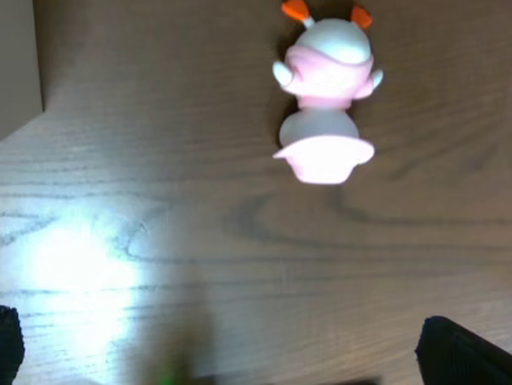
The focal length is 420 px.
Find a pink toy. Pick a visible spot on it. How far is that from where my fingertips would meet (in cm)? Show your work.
Where the fingertips would meet: pixel (215, 345), depth ≈ 9.5 cm
Pink toy: pixel (326, 75), depth ≈ 26.1 cm
Forward = object depth − fingertip depth = 26.1 − 9.5 = 16.6 cm
Right of the fingertips ≈ 6.8 cm
Down from the fingertips ≈ -10.6 cm
Straight-line distance = √(forward² + right² + down²) = √(16.6² + 6.8² + (-10.6)²) = 20.8 cm
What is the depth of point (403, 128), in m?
0.33
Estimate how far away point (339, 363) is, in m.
0.39
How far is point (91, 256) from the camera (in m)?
0.32
